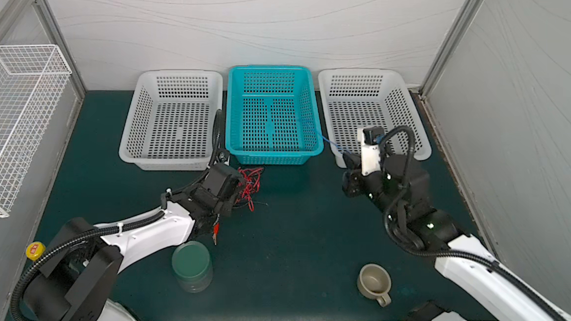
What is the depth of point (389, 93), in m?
1.18
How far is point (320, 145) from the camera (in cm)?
97.5
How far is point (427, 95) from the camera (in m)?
1.27
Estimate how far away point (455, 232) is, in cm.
56.1
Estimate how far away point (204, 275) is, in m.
0.76
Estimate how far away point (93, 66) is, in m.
1.20
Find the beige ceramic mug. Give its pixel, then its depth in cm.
(374, 280), 84.1 cm
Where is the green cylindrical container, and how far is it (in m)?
(192, 269), 0.752 m
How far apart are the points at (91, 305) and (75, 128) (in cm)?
80.6
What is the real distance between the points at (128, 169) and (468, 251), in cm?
82.9
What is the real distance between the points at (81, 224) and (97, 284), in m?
0.09
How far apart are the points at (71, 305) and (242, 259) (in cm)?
50.2
